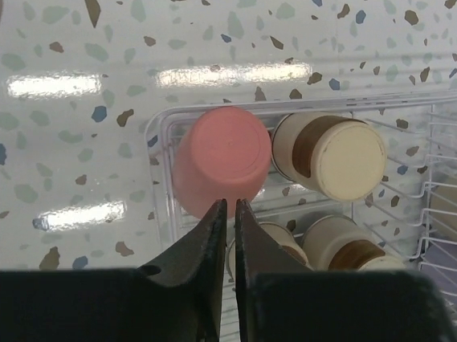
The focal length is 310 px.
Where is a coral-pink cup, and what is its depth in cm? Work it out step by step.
Position in the image: (222, 156)
Edges: (180, 143), (262, 184)
Size in the image = sqrt((262 - 180)**2 + (184 - 143)**2) = 92 px
Physical size ~ 6.0 cm
Distance from the camera = focal length * physical size / size in the image = 310 * 6.0 / 92 = 20.2 cm
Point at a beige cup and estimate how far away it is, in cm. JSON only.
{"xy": [335, 245], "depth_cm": 29.6}
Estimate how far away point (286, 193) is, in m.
0.353
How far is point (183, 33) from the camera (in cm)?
29.8
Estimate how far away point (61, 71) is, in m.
0.273
